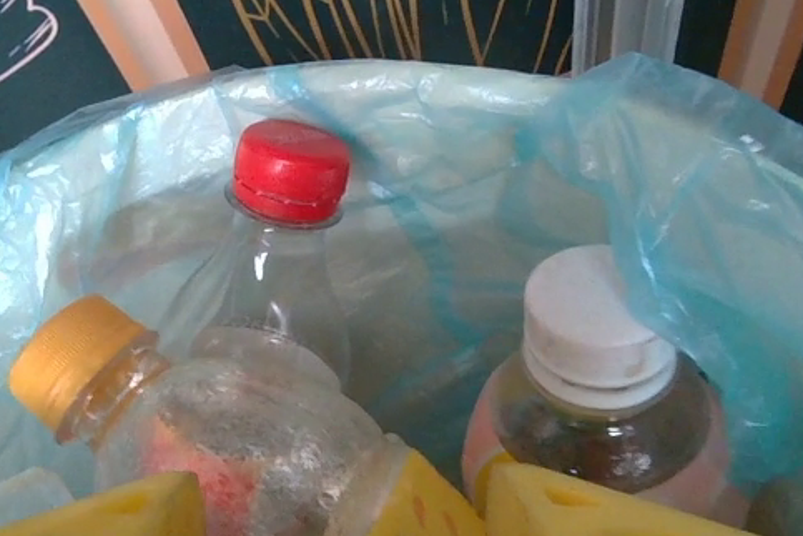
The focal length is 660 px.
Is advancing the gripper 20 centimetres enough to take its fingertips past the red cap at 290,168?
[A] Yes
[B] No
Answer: A
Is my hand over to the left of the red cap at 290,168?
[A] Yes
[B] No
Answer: B
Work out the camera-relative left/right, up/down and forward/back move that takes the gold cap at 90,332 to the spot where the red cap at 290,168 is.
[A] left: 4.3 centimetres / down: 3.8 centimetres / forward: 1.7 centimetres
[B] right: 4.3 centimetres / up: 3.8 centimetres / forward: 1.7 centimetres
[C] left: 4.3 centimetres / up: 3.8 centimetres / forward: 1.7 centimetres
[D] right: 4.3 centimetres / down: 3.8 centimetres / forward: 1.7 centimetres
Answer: B
